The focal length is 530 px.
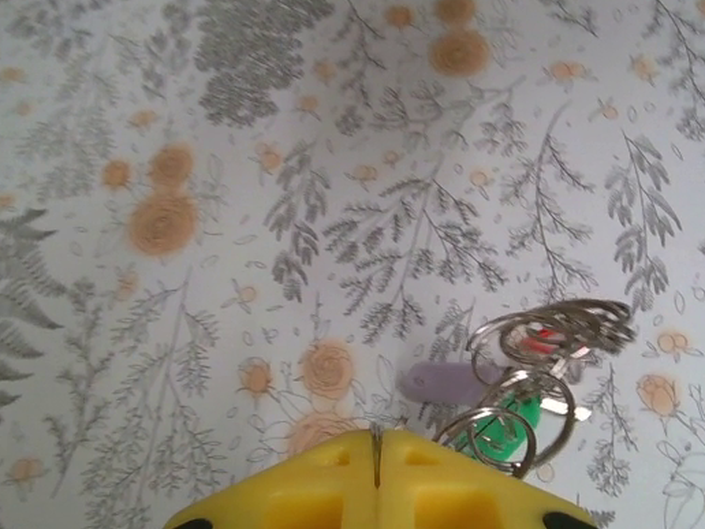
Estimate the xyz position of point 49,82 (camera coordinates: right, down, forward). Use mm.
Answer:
(-227, -137, 402)

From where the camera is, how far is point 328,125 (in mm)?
342

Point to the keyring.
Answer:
[581, 313]

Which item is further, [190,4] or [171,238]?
[190,4]

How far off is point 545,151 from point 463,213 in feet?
0.21

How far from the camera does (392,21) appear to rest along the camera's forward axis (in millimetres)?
368

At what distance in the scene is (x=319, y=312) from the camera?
0.961 feet

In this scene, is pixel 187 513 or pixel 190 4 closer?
pixel 187 513

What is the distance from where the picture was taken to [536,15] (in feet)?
1.15

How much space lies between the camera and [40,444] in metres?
0.29

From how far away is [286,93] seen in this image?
0.36 m

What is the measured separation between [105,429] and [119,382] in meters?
0.03

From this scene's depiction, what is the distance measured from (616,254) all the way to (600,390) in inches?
2.87

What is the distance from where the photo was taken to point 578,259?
0.28 meters

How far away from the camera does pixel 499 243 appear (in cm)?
29.1

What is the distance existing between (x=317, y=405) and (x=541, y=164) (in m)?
0.18

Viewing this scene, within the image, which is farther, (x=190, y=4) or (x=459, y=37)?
(x=190, y=4)

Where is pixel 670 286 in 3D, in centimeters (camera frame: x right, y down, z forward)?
(16.2, 1.1, 26.6)
